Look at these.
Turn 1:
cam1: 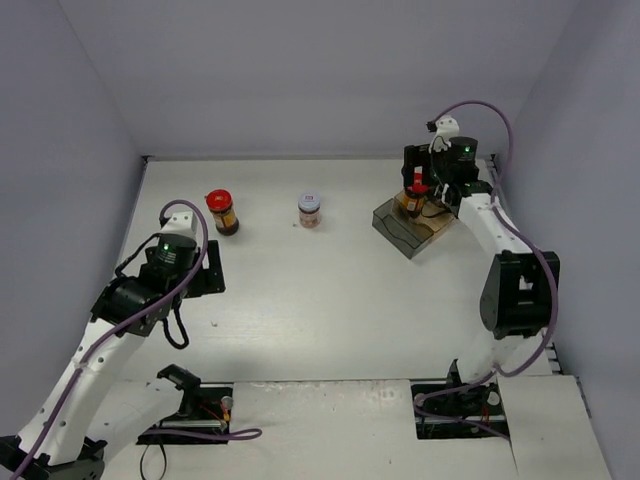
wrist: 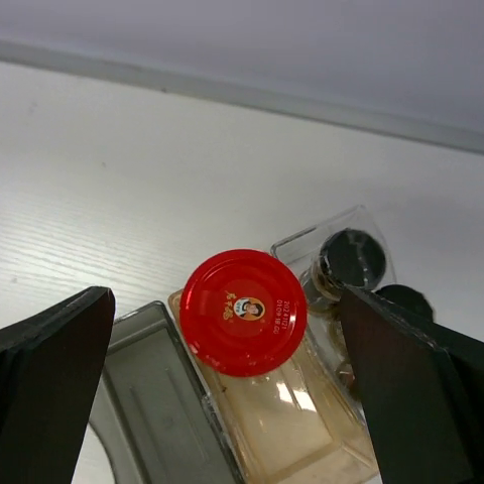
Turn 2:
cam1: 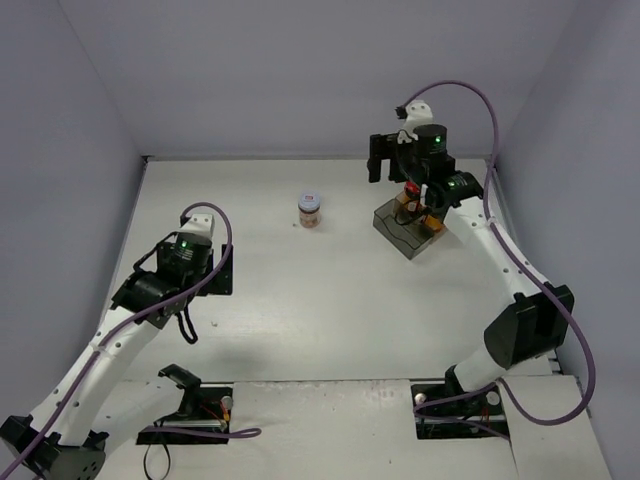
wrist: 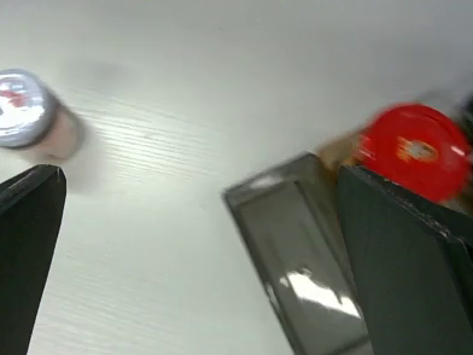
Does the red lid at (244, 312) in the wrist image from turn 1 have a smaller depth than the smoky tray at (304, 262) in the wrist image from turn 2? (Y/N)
Y

